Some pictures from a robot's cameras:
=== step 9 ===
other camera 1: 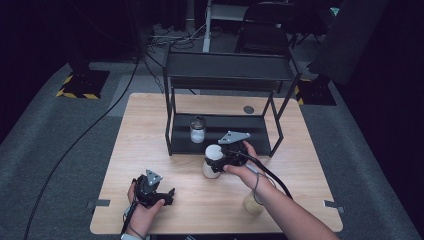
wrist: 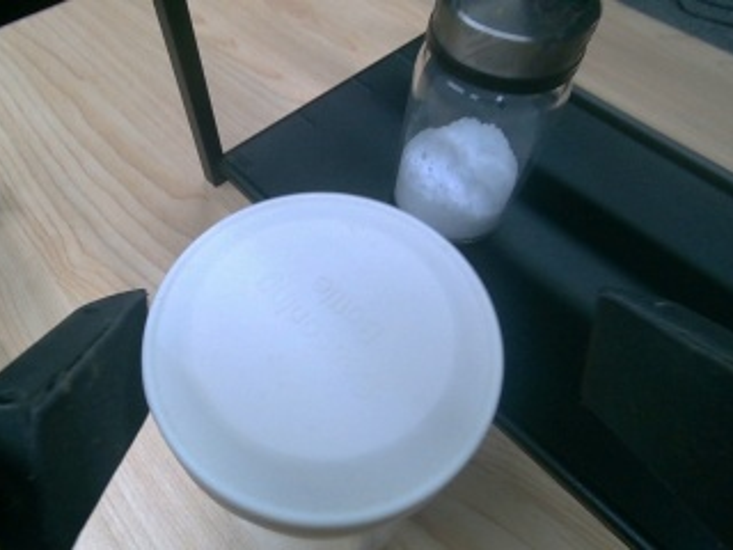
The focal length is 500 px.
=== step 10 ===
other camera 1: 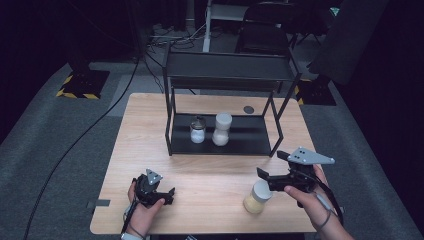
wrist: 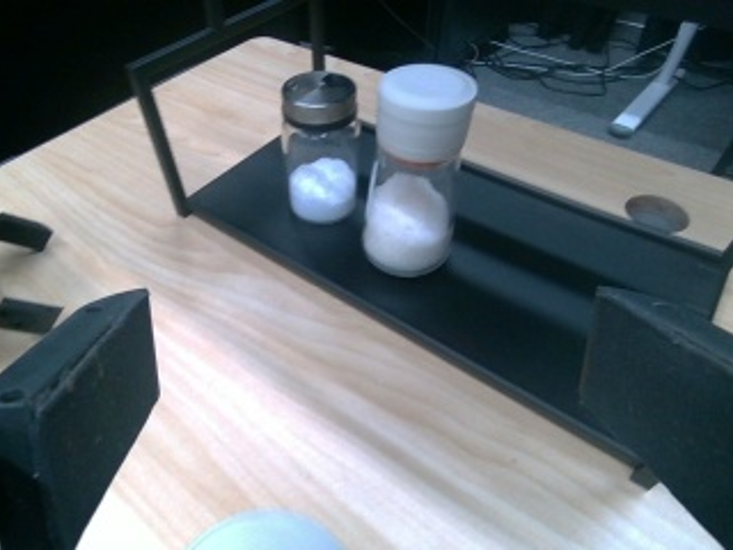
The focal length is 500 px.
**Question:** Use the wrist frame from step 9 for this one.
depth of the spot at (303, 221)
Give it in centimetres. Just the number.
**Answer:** 9.0

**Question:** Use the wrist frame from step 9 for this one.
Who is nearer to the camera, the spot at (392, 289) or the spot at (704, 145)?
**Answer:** spot at (392, 289)

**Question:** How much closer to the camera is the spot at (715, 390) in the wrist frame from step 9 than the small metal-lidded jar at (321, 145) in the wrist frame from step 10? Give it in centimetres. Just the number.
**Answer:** 27.3

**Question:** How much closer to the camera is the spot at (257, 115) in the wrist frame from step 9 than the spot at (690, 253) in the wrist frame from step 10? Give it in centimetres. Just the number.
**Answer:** 7.7

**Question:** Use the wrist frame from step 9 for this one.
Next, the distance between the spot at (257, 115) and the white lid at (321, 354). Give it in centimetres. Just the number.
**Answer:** 24.9

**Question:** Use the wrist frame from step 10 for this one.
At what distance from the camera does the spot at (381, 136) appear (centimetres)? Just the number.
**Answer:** 28.8

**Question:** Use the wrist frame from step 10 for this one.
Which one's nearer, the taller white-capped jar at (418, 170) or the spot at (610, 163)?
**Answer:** taller white-capped jar at (418, 170)

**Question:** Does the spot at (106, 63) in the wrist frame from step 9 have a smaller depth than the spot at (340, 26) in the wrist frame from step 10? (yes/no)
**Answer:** Yes.

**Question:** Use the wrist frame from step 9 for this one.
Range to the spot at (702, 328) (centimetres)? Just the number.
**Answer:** 7.8

